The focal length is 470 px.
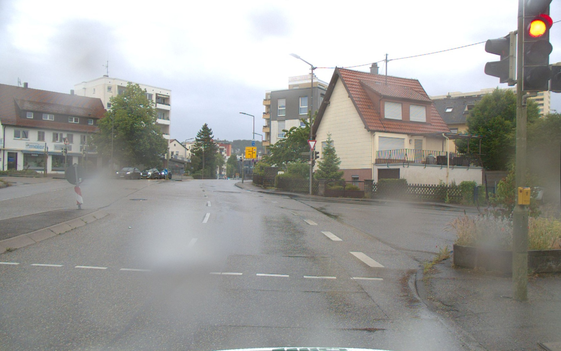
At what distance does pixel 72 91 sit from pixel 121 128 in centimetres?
1764

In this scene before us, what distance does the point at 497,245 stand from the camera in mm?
7040

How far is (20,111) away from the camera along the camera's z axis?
7002 cm

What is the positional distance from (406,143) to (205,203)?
18.4 m

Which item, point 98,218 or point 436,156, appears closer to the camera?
point 98,218

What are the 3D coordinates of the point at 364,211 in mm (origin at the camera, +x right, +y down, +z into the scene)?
(3170, 1478, 18913)

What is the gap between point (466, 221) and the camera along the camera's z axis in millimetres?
7759

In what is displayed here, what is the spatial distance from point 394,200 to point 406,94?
12.2 metres

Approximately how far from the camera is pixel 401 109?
34.8m

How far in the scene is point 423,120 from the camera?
118ft

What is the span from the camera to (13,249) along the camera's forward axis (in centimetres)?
830

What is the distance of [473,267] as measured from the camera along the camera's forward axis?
7206 mm

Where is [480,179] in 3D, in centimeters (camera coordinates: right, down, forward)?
(1380, 44, 3339)

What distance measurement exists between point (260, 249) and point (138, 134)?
65.1m

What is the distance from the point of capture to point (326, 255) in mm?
9006

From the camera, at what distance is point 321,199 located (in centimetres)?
2723

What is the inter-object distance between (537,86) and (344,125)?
3039 cm

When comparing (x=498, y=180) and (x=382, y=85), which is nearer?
(x=382, y=85)

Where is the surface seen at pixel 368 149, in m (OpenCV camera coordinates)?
(5.83, -1.52, 33.15)

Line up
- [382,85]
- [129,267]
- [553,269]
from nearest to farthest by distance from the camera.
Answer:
[553,269] → [129,267] → [382,85]

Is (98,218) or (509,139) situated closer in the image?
(98,218)

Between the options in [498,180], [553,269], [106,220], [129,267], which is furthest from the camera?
[498,180]

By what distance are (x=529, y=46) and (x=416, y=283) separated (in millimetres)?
3239
